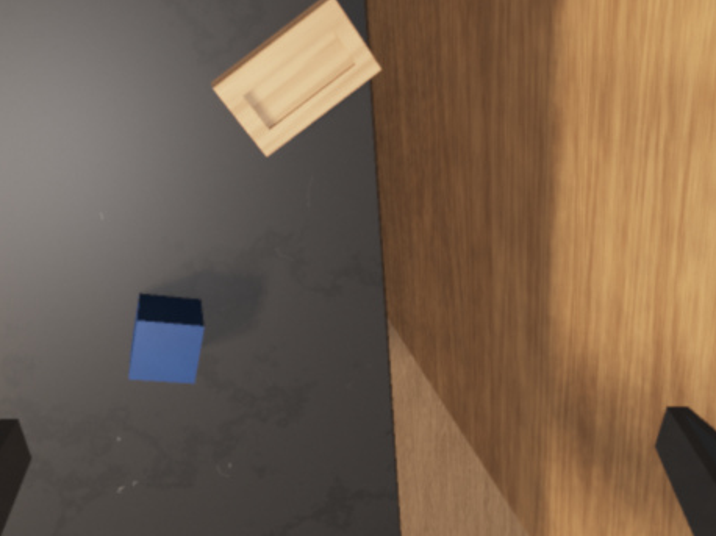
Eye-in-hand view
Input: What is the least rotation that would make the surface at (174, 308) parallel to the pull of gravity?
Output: 0 deg
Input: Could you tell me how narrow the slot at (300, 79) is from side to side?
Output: 1.9 cm
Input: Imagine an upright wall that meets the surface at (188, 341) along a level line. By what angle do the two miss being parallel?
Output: 90 deg
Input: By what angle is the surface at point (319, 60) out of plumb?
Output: 90 deg
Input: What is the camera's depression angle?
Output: 63 deg
